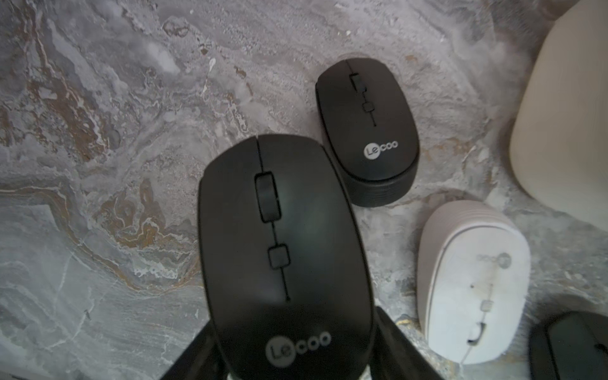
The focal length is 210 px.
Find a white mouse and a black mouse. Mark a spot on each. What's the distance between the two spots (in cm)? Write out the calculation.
White mouse: at (473, 254), depth: about 11.9 cm
Black mouse: at (370, 133), depth: about 12.7 cm
Offset in the image plane: about 8.6 cm
Depth offset = 12.7 - 11.9 = 0.8 cm
Total distance = sqrt(offset in the image plane^2 + depth offset^2) = sqrt(8.6^2 + 0.8^2) = 8.6 cm
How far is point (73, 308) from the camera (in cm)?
15.4
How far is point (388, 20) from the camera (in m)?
0.161
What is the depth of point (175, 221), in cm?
15.6
